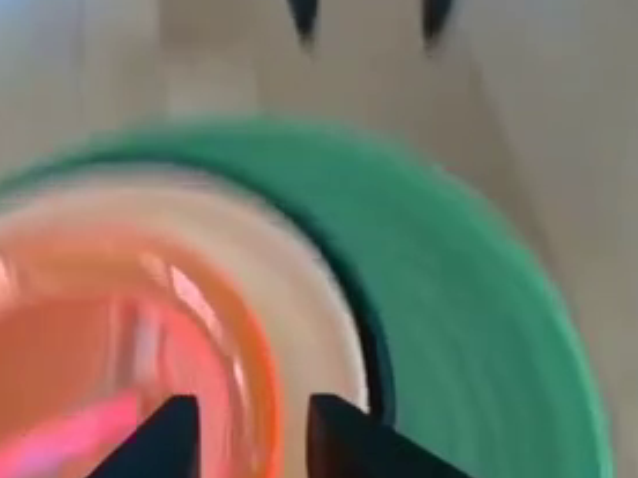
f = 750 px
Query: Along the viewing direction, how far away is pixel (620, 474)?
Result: 9.5 in
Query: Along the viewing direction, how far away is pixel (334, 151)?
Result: 10.5 in
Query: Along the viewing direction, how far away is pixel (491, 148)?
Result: 12.5 in
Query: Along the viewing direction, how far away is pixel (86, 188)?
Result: 10.2 in
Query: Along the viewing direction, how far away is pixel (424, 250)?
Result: 10.3 in
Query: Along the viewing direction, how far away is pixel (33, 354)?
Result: 9.4 in
